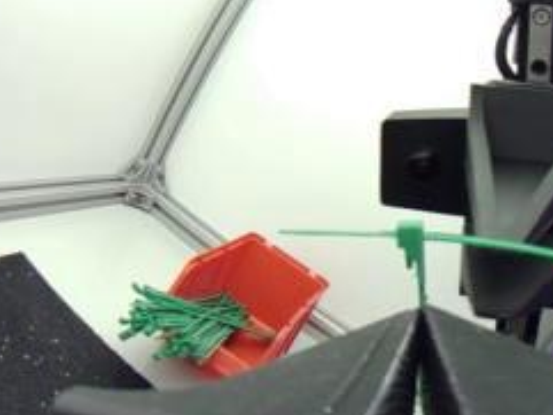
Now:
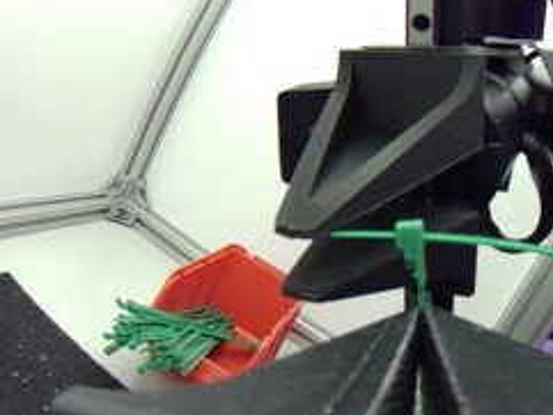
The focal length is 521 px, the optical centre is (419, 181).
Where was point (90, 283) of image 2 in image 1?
[106, 266]
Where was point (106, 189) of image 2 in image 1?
[124, 172]
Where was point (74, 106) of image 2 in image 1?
[96, 88]
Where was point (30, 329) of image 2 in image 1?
[43, 310]
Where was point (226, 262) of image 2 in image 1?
[244, 251]
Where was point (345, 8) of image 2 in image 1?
out of view
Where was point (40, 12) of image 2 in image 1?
out of view
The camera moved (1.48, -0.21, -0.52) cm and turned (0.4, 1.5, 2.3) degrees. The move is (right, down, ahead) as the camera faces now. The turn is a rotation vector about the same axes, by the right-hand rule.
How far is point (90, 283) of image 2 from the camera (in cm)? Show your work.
Same point in image 1: (106, 266)
Lens distortion: too large to triangulate
Depth ~ 62.6 cm
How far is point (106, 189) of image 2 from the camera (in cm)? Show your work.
Same point in image 1: (124, 172)
Lens distortion: too large to triangulate
Depth ~ 82.8 cm
